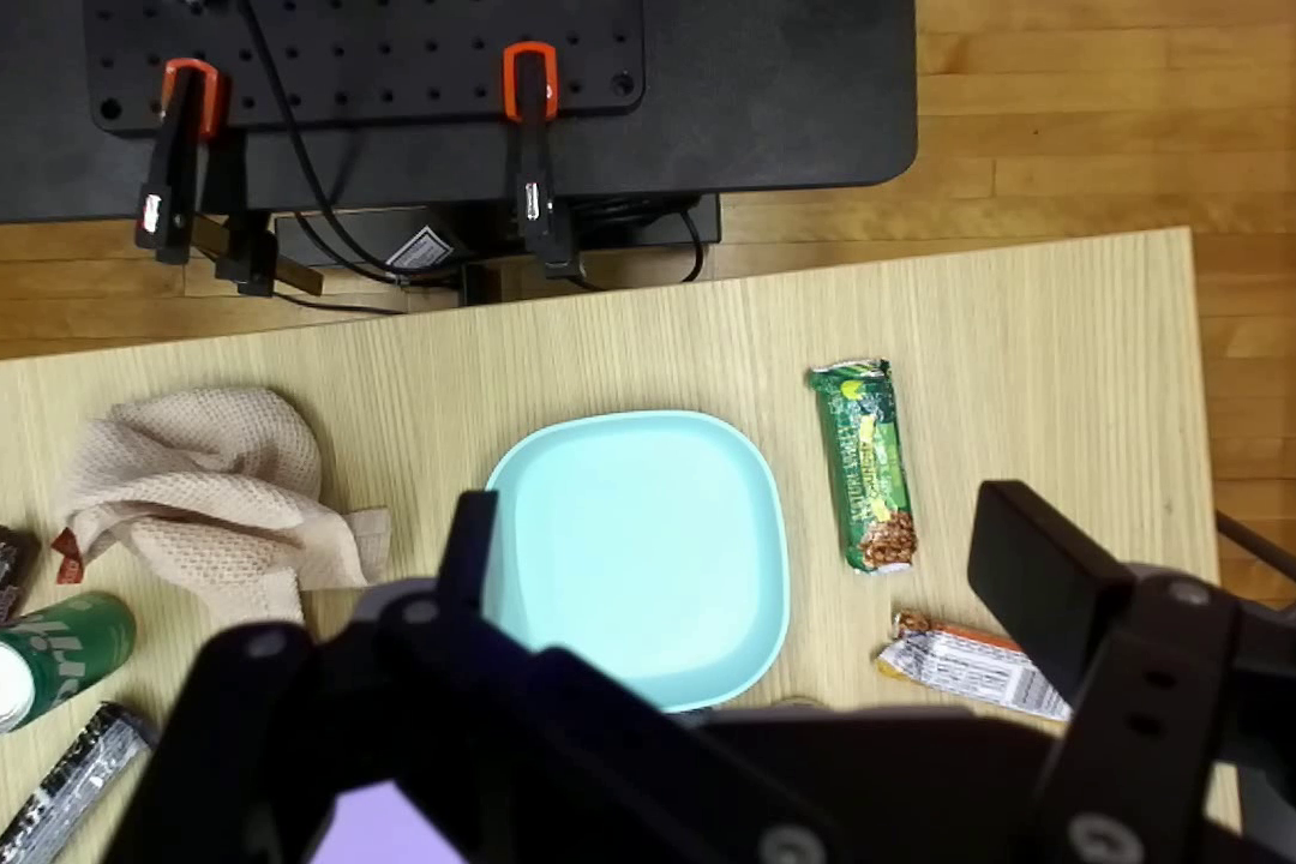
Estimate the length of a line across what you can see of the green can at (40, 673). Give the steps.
True span ≈ 5.1 cm
Edge pixels: (15, 622), (56, 704)
Apparent span = √((56 - 15)² + (704 - 622)²) = 92 px
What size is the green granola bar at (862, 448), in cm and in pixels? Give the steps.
True span ≈ 13.0 cm
Edge pixels: (846, 363), (886, 571)
Apparent span = √((886 - 846)² + (571 - 363)²) = 212 px
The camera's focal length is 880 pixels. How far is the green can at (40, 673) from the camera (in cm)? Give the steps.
Depth = focal length · true span / apparent span = 880 · 5.1 / 92 = 48.8 cm
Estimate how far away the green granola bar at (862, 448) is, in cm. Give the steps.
Depth = focal length · true span / apparent span = 880 · 13.0 / 212 = 54.0 cm
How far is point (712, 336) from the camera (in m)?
0.554
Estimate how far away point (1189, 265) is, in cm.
54.3
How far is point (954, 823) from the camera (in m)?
0.079
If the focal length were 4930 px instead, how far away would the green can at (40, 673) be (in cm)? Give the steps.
Depth = focal length · true span / apparent span = 4930 · 5.1 / 92 = 273.3 cm
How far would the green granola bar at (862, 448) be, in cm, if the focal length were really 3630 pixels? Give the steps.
Depth = focal length · true span / apparent span = 3630 · 13.0 / 212 = 222.6 cm
